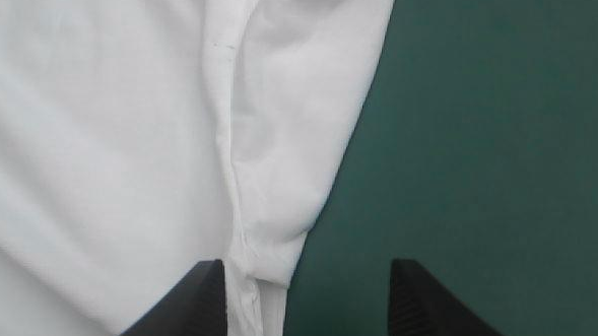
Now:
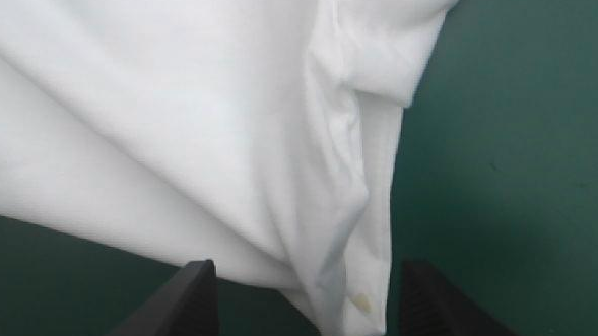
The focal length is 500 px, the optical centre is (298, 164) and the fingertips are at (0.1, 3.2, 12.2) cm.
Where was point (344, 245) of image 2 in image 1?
out of view
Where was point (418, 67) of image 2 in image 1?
[292, 266]
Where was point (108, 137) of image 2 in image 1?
[92, 318]
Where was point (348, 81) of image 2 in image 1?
[251, 274]
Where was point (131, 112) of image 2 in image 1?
[109, 301]
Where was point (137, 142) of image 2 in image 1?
[114, 320]
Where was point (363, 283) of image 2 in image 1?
out of view
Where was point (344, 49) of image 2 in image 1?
[249, 256]
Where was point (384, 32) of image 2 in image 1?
[271, 245]
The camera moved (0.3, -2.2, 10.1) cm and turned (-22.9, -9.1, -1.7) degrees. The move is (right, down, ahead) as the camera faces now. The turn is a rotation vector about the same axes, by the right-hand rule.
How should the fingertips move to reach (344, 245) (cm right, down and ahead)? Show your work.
Match in image 1: out of view, so can't triangulate
Depth by eye ~ 13.5 cm
Right of the camera = (x - centre x) * depth / focal length = (344 - 298) * 13.5 / 500 = 1.2 cm
Down from the camera = (y - centre y) * depth / focal length = (245 - 164) * 13.5 / 500 = 2.2 cm
Offset = (right, down, depth) - fingertips = (1.2, 2.2, 13.5) - (0.1, 3.2, 12.2) = (1.1, -1.0, 1.3) cm
Between the fingers? no
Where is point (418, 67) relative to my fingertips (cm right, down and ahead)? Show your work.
Match in image 1: (292, 266)
Lens distortion: small
Corrected for the turn = (292, 266) rotated by (22.9, 9.1, 1.7) degrees = (373, 64)
Disparity in x = 373 - 418 = -45 px
Pixels from centre = 373 - 298 = 75 px
Depth = (focal length * move right - pixels from centre * move ahead) / disparity = (500 * 0.3 - 75 * 10.1) / (-45) = (150 - 757.5) / (-45) = -607.5 / (-45) = 13.5 cm
Right of the camera = (x - centre x) * depth / focal length = (418 - 298) * 13.5 / 500 = 3.2 cm
Down from the camera = (y - centre y) * depth / focal length = (67 - 164) * 13.5 / 500 = -2.6 cm
Offset = (right, down, depth) - fingertips = (3.2, -2.6, 13.5) - (0.1, 3.2, 12.2) = (3.1, -5.8, 1.3) cm
Between the fingers? no
